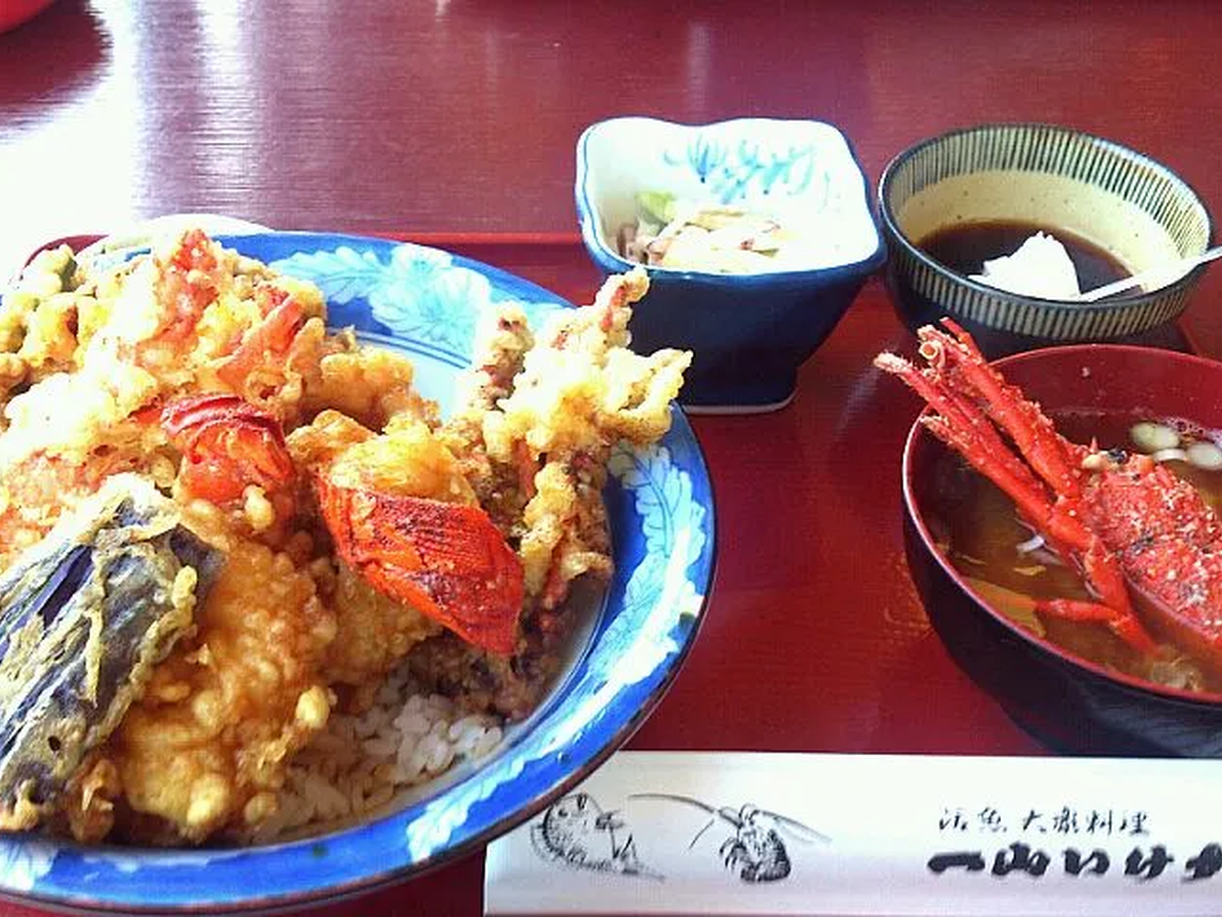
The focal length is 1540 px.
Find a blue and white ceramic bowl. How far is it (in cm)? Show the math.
Location: (720, 302)
Opposite edges: (652, 119), (804, 360)
Size in pixels = √((804 - 652)² + (360 - 119)²) = 285 px
Actual size ≈ 7.8 cm
Depth = focal length × actual size / size in pixels = 1540 × 7.8 / 285 = 42.1 cm
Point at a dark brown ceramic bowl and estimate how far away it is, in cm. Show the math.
Location: (1045, 201)
Opposite edges: (881, 216), (1209, 243)
Size in pixels = √((1209 - 881)² + (243 - 216)²) = 329 px
Actual size ≈ 9.5 cm
Depth = focal length × actual size / size in pixels = 1540 × 9.5 / 329 = 44.5 cm
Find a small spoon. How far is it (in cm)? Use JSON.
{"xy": [1209, 255], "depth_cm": 40.9}
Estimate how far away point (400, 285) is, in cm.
41.1
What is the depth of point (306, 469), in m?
0.341
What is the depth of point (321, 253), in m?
0.414
